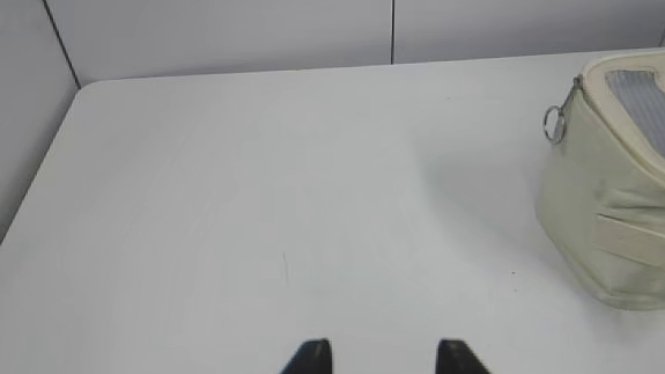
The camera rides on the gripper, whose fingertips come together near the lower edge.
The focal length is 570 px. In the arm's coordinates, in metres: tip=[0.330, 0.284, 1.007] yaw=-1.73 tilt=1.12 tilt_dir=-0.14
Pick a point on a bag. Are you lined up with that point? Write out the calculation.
Bag: at (630, 207)
Going straight down, the gripper lands: below the picture
Error right in the picture ~ 0.166 m
Error up in the picture ~ 0.214 m
Picture right, in the arm's axes = (cos(yaw), sin(yaw)) = (cos(-1.73), sin(-1.73)) = (-0.159, -0.987)
Picture up, in the arm's axes = (-sin(yaw), cos(yaw)) = (0.987, -0.159)
Move = error right * picture right + error up * picture up = 0.166 * (-0.159, -0.987) + 0.214 * (0.987, -0.159) = (0.185, -0.198) m
Goal = tip + move = (0.330, 0.284) + (0.185, -0.198) = (0.515, 0.086) m
Distance to move = sqrt(0.185**2 + (-0.198)**2) = 0.271 m
Lined up (within 0.02 m)? 0.271 >= 0.02, so no
